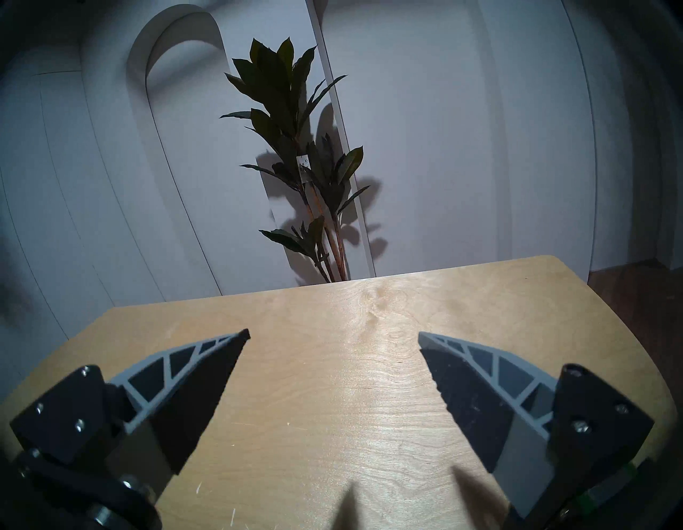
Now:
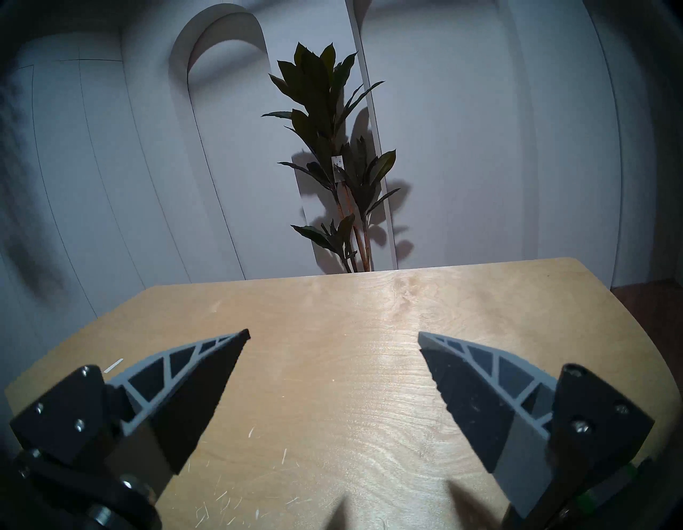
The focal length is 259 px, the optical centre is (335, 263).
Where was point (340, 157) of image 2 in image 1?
[305, 157]
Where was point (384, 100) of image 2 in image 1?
[349, 96]
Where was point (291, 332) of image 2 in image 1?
[247, 361]
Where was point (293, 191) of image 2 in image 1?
[259, 194]
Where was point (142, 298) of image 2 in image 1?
[102, 323]
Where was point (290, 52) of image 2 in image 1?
[246, 49]
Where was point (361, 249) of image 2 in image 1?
[334, 250]
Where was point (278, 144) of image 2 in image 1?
[239, 145]
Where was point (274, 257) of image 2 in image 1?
[246, 263]
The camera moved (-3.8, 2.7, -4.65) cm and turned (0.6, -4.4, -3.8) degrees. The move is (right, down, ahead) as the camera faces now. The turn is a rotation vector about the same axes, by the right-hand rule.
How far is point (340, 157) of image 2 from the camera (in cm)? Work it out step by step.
Match in image 1: (305, 157)
Lens distortion: small
Corrected for the turn = (305, 157) rotated by (-0.6, 4.4, 3.8) degrees = (332, 160)
Parallax in x = 332 - 340 = -8 px, too small to triangulate
Depth ≈ 128.6 cm
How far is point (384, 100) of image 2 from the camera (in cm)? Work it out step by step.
Match in image 1: (349, 96)
Lens distortion: too large to triangulate
Depth ≈ 141.7 cm
